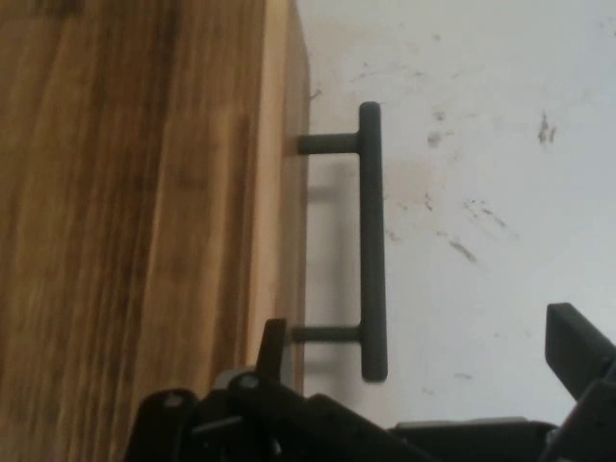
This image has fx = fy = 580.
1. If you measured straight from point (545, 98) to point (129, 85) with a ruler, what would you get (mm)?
Straight line: 303mm.
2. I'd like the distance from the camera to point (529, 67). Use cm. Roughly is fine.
46cm, roughly.
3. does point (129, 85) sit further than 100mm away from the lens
Yes.
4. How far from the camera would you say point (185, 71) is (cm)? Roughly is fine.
Its depth is about 33cm.
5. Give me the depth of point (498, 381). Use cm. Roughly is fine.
Depth: 38cm.
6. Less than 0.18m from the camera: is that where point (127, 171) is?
No.
